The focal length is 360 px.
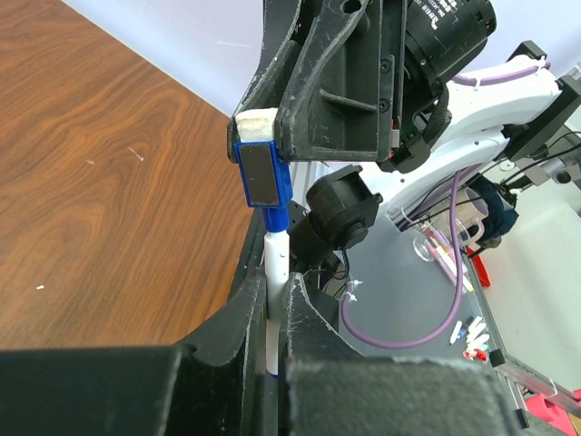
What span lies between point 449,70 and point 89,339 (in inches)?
13.91

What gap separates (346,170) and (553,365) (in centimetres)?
229.4

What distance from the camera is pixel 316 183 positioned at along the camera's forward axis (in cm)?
44.4

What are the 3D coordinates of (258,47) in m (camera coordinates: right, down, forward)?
(-0.067, -0.306, 0.622)

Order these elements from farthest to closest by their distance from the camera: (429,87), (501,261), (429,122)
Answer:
(501,261) > (429,122) > (429,87)

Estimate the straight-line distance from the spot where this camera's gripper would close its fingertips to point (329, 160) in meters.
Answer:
0.05

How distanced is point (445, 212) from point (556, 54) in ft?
1.13

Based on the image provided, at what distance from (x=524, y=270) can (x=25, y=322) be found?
2871 millimetres

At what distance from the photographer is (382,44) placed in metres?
0.17

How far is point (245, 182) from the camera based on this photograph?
0.11 metres

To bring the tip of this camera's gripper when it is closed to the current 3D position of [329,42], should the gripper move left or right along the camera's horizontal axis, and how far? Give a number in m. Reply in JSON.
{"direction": "right", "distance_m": 0.020}

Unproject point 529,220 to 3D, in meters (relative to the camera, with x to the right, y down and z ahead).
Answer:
(1.769, -0.005, 2.655)

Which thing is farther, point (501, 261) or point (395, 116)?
point (501, 261)

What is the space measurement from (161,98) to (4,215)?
31.5 cm

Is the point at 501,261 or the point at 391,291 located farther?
the point at 501,261

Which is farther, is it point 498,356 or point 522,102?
point 498,356

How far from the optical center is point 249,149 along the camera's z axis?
4.22 inches

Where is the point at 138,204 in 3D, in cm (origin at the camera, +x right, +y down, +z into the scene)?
(-18.2, -1.9, 40.7)

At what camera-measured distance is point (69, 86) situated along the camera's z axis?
45.1 centimetres

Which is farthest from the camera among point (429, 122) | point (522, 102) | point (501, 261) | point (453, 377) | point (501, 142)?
point (501, 261)

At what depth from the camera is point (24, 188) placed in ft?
1.10

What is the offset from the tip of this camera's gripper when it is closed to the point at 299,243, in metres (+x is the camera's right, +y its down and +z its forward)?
(0.012, 0.007, 0.335)

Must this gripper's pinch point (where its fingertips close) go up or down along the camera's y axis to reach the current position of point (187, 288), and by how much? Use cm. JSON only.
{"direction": "down", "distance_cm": 4.8}

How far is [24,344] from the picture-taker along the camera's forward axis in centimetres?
26.5

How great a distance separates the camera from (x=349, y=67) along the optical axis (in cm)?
16.2

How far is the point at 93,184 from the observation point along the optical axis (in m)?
0.39

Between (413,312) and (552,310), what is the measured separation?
2123 mm
